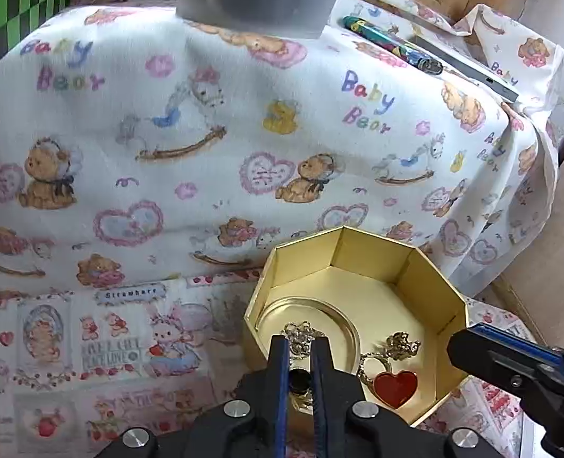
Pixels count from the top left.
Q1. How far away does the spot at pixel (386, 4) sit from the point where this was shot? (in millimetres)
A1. 207 mm.

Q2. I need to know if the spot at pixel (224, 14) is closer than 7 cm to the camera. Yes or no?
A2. No.

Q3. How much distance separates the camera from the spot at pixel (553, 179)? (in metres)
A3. 0.21 m.

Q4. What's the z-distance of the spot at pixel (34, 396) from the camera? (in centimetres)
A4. 12 cm.

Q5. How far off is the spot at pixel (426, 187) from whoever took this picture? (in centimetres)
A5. 20 cm.

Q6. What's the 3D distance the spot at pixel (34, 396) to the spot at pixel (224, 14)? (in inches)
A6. 8 in.

